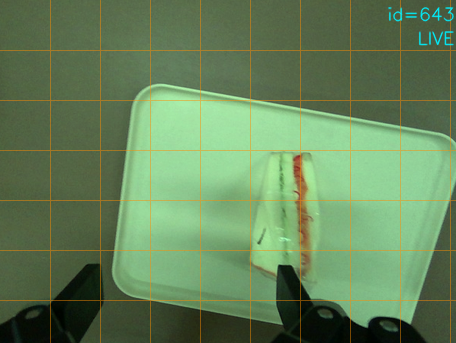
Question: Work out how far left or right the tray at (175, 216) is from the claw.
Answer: 4 cm to the left, more or less.

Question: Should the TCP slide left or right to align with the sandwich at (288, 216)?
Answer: Should be right.

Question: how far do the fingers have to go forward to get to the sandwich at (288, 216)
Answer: Around 17 cm forward.

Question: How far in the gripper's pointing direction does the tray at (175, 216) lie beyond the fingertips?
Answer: About 20 cm.

